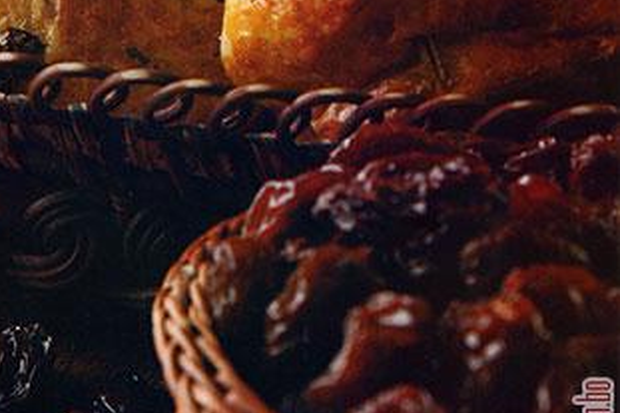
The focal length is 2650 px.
camera depth of the small dark raisin at 317,304 (cm): 34
the small dark raisin at 317,304 tip-to-tip length (cm): 2
